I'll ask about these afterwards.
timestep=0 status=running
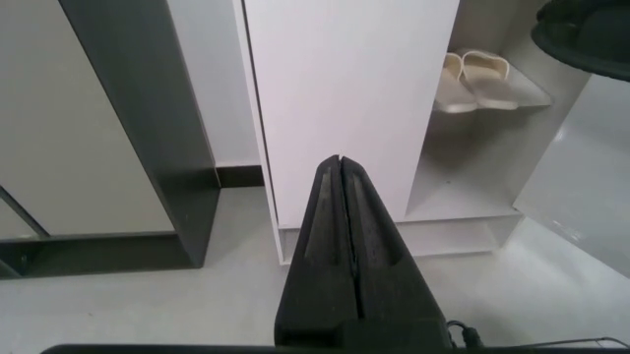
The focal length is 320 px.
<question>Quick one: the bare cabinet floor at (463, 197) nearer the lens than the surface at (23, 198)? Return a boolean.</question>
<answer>false</answer>
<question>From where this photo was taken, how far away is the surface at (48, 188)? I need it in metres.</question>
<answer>Approximately 0.573 meters.</answer>
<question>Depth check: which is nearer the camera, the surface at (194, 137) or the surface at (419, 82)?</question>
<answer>Closer: the surface at (419, 82)</answer>
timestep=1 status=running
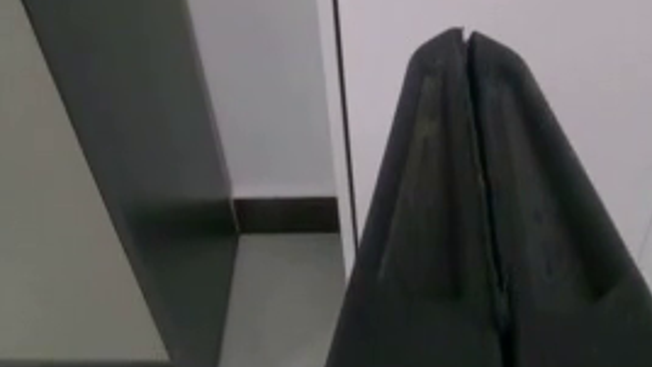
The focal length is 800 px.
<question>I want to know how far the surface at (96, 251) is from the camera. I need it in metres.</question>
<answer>The surface at (96, 251) sits about 0.756 meters away.</answer>
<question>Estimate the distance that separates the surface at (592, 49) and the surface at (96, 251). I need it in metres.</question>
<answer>It's about 0.469 meters.</answer>
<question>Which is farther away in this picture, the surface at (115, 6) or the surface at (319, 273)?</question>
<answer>The surface at (319, 273) sits farther back.</answer>
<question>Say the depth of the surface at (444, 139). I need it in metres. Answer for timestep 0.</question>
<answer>I'd say 0.848 meters.</answer>
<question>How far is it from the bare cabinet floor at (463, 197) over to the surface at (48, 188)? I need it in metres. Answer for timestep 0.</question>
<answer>It's about 0.817 meters.</answer>
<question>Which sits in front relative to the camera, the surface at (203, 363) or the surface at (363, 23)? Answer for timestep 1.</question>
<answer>It looks like the surface at (363, 23) is nearer.</answer>
